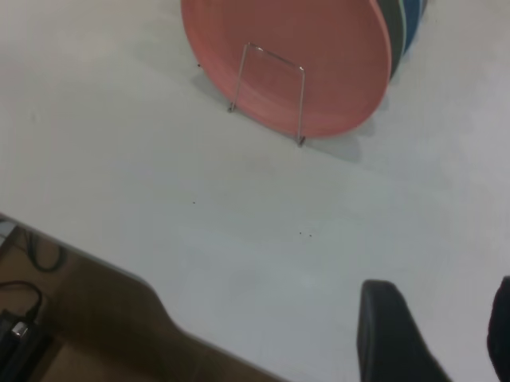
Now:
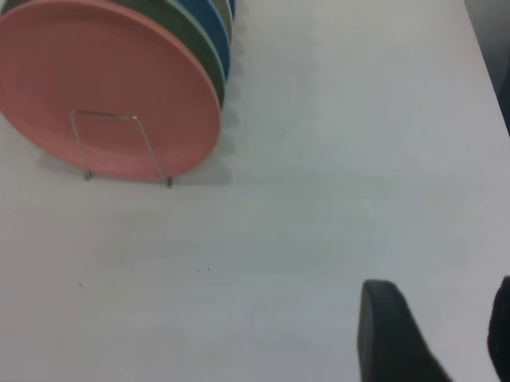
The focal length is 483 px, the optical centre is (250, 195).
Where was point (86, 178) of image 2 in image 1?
[229, 110]
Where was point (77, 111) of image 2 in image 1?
[249, 45]
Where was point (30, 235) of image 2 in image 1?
[165, 143]
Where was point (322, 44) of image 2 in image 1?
[503, 61]
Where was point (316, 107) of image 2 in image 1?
[474, 123]
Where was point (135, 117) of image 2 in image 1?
[301, 68]
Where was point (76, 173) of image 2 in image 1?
[222, 103]
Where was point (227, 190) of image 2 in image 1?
[353, 170]
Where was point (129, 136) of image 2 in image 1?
[284, 85]
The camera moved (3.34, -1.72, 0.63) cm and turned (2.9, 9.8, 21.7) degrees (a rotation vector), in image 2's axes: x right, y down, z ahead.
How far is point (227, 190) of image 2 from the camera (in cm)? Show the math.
In image 1: (353, 170)
Lens distortion: small
With the camera's turn undone = (353, 170) rotated by (-2.9, -9.8, -21.7) degrees = (259, 174)
Disparity in x = 259 - 227 = 32 px
Pixels from centre = 259 - 250 = 9 px
Depth = (focal length * move right - pixels from centre * move ahead) / disparity = (483 * 3.34 - 9 * 0.63) / 32 = (1613.22 - 5.67) / 32 = 1607.55 / 32 = 50.2 cm
